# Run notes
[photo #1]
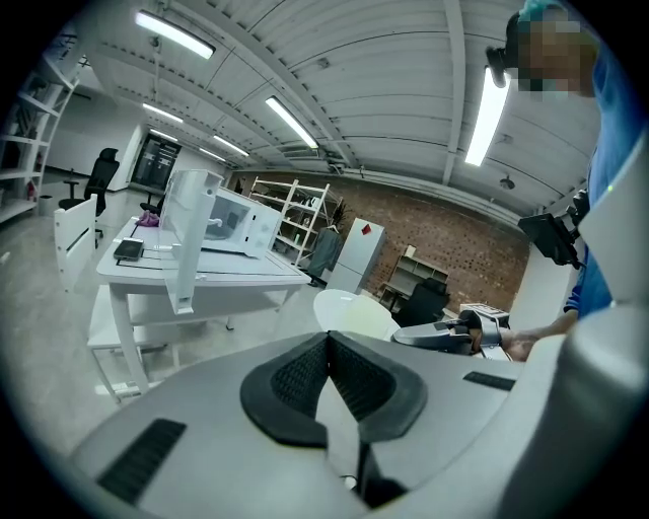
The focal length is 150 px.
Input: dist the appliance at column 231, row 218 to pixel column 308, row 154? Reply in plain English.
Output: Around 3.6m, point to point.
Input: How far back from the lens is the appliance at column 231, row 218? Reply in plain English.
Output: Somewhere near 0.7m.
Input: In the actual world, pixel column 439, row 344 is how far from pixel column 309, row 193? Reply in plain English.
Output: The distance is about 4.0m.
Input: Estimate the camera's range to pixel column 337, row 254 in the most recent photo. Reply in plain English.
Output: Its depth is about 3.2m.
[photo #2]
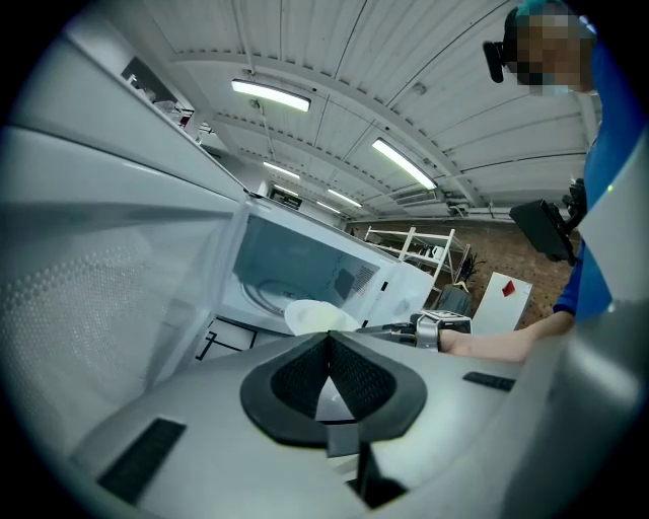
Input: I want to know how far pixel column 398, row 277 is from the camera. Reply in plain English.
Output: About 0.3m from the camera.
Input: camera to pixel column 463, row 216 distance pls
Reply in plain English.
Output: Roughly 2.4m from the viewpoint.
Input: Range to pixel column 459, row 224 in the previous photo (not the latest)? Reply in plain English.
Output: I'd estimate 2.3m.
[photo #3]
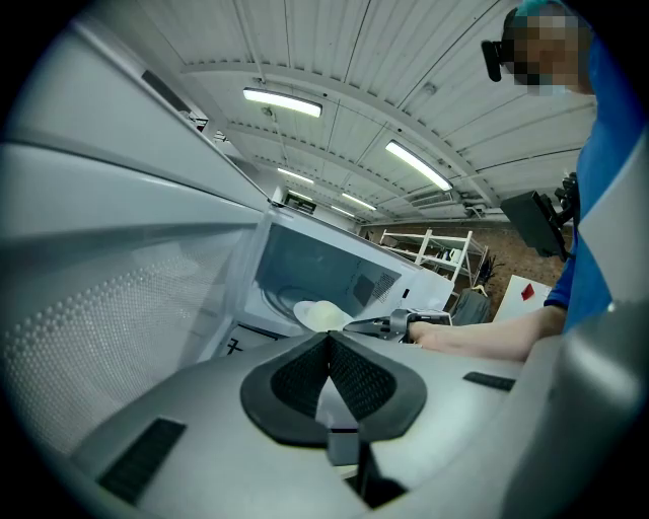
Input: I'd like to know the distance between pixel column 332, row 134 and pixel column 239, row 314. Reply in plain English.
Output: Just about 3.5m.
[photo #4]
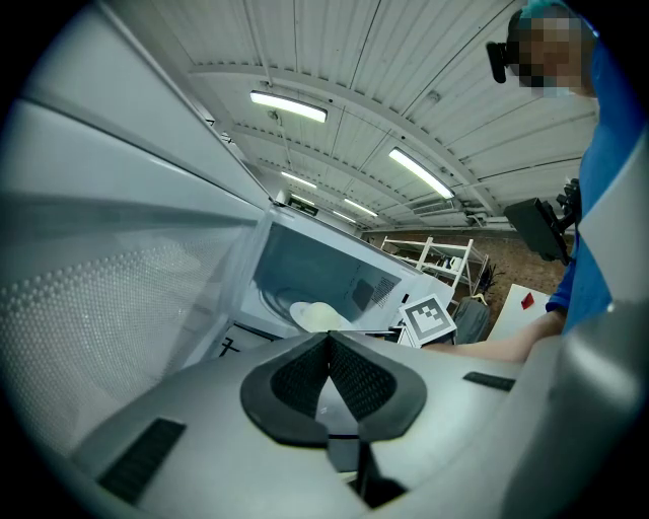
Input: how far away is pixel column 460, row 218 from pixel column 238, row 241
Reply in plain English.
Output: That's roughly 4.0m.
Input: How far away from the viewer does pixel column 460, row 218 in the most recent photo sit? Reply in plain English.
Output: Depth: 2.6m.
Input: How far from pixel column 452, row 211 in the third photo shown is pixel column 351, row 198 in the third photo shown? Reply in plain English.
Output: Close to 2.8m.
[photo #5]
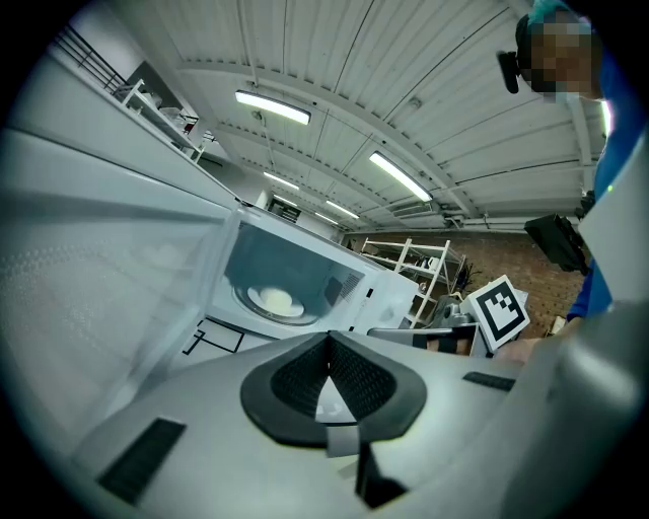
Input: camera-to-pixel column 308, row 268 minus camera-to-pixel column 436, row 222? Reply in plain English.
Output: My estimate is -2.5m.
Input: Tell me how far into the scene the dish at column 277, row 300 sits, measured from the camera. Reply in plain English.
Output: The dish at column 277, row 300 sits about 0.4m away.
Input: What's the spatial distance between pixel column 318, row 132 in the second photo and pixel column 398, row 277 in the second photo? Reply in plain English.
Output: Approximately 3.5m.
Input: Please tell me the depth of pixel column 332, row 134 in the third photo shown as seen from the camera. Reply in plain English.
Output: Looks like 2.6m.
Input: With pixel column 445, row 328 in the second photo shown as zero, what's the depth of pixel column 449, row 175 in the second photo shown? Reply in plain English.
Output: 1.7m farther.
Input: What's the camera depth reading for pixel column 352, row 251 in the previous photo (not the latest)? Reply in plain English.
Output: 0.3m from the camera.
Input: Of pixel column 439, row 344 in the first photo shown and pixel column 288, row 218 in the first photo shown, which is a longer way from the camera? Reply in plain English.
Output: Pixel column 288, row 218 in the first photo shown is the more distant one.
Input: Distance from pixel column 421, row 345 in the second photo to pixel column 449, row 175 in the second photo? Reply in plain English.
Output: I get 3.0m.
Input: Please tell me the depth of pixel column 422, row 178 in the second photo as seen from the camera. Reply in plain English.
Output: 2.1m, roughly.
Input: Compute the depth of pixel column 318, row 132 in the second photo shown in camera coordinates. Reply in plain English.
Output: Its depth is about 2.6m.
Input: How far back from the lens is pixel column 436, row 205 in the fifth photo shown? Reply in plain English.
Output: That's 2.7m.
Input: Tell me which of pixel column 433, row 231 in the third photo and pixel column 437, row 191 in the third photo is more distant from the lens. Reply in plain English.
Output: Pixel column 433, row 231 in the third photo is farther.
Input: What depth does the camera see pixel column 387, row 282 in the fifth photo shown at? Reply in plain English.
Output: Its depth is about 0.3m.
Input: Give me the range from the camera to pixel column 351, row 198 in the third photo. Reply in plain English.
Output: 4.5m from the camera.
